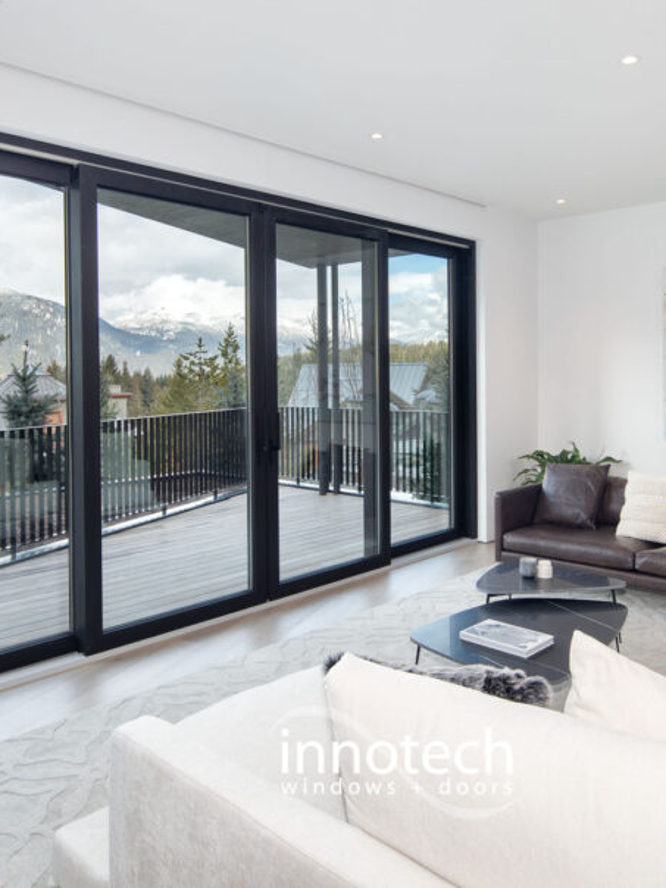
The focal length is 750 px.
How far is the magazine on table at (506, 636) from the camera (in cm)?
277.5
